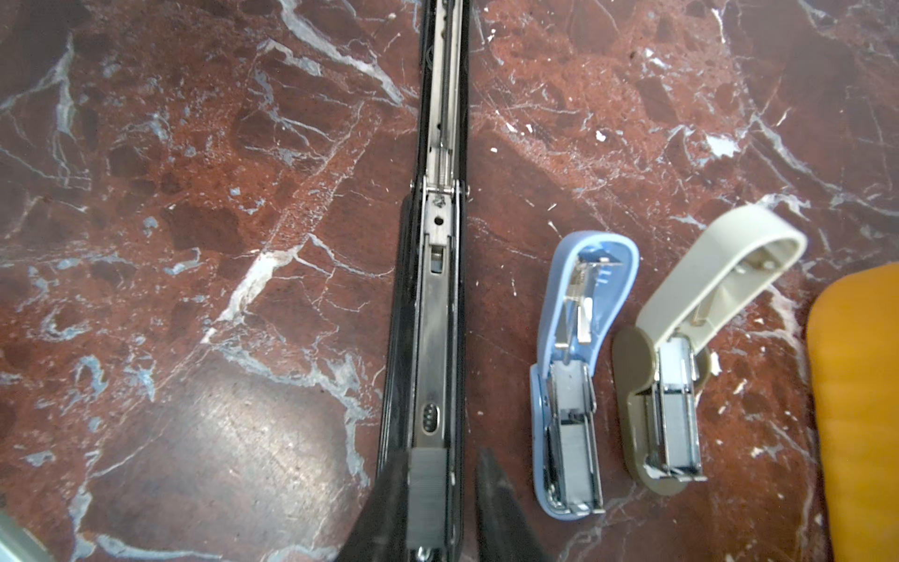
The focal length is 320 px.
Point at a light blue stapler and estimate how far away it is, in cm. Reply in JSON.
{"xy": [594, 260], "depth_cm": 11.2}
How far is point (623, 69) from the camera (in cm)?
19.6
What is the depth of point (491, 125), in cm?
17.6
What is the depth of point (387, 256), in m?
0.153
